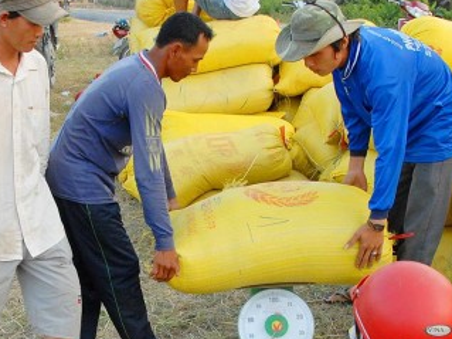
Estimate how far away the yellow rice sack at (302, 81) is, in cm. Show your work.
Edges: (275, 79), (331, 78)
Actual size ≈ 38.8 cm
Size in pixels = √((331 - 275)² + (79 - 78)²) = 56 px
Focal length ≈ 760 px
Distance from the camera = focal length · actual size / size in pixels = 760 · 38.8 / 56 = 526.6 cm
